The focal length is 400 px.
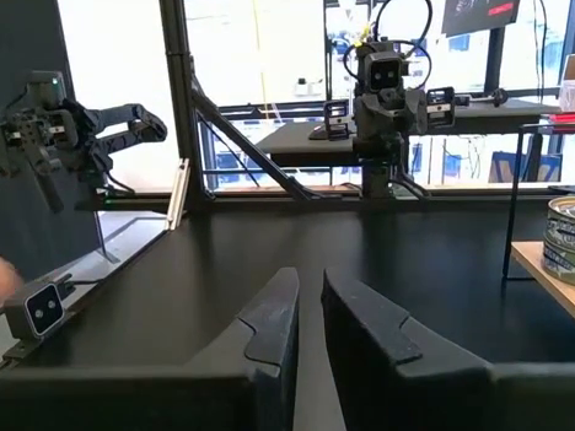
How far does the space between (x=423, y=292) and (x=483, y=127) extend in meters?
0.728

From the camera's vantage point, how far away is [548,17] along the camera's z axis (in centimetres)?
274.7

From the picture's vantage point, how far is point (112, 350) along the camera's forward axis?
38.8 centimetres

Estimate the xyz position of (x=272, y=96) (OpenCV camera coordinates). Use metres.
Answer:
(-0.116, -0.884, 2.964)

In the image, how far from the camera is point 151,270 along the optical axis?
1.819 feet

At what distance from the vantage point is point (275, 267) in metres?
0.541

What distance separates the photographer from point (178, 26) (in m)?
0.700

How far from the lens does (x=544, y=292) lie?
0.445 meters

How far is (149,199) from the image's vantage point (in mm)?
841

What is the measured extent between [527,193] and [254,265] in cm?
54.0

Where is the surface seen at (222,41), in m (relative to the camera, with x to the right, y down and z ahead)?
(-0.473, -1.273, 2.895)

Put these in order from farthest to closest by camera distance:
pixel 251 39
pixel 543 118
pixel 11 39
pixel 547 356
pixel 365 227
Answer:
pixel 251 39, pixel 11 39, pixel 543 118, pixel 365 227, pixel 547 356

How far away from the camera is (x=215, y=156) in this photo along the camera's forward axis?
82.8 cm

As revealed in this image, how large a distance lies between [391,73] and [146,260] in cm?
44.8

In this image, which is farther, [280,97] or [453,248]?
[280,97]

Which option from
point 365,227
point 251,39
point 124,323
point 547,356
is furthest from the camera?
point 251,39

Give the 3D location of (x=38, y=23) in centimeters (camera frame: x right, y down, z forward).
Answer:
(-127.3, -98.0, 199.0)

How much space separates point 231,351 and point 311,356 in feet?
1.061

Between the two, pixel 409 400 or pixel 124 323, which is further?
pixel 124 323

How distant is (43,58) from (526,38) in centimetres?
305.2

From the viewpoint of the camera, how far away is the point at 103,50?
2.113 metres

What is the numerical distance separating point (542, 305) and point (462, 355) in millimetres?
440

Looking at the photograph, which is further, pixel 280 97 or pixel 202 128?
pixel 280 97
